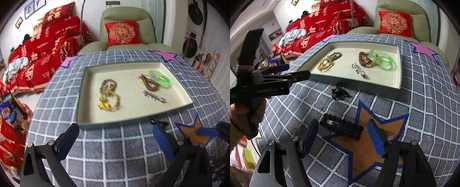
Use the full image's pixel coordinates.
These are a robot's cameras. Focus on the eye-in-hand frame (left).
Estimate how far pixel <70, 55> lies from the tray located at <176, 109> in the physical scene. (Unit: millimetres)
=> 989 millimetres
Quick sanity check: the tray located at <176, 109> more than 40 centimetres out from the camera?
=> no
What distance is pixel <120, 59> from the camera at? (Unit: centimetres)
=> 37.6 centimetres
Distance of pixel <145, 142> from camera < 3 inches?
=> no
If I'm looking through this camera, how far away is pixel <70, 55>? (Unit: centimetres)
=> 76.6 centimetres
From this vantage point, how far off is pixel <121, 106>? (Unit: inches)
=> 8.3 inches
